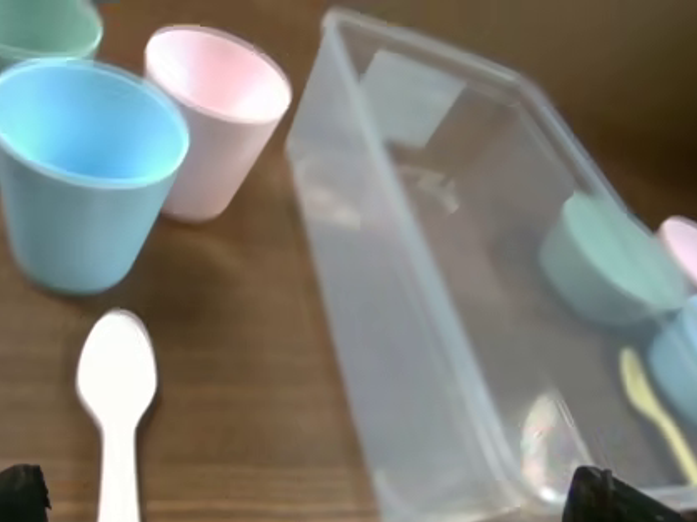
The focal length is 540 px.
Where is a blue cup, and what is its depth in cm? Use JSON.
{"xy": [85, 125], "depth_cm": 25.1}
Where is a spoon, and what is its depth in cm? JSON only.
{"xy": [115, 367], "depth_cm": 23.9}
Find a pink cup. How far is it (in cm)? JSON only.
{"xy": [224, 80], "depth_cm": 31.0}
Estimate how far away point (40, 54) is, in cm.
28.4
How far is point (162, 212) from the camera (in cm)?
31.4
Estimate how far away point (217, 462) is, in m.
0.239
